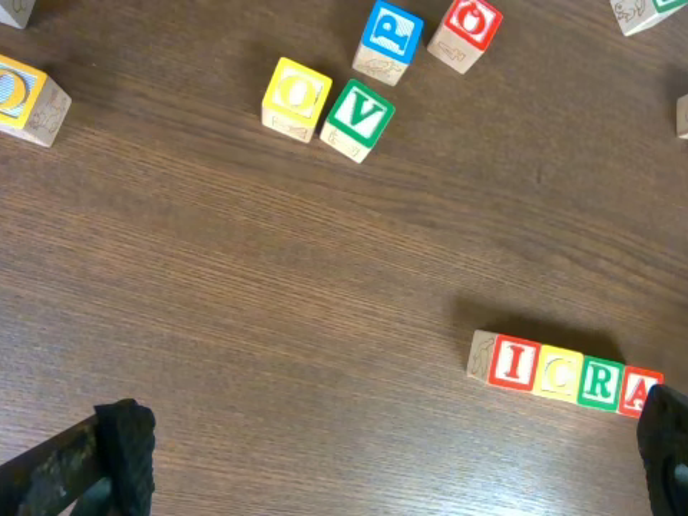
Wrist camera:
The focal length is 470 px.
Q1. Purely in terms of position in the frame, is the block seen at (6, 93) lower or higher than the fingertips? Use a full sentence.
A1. In the frame, the block seen at (6, 93) appears higher than the fingertips.

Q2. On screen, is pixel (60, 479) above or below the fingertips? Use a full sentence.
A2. Pixel (60, 479) appears below the fingertips in the image.

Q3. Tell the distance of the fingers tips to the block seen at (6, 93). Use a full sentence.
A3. The distance from the fingertips to the block seen at (6, 93) is 240 mm.

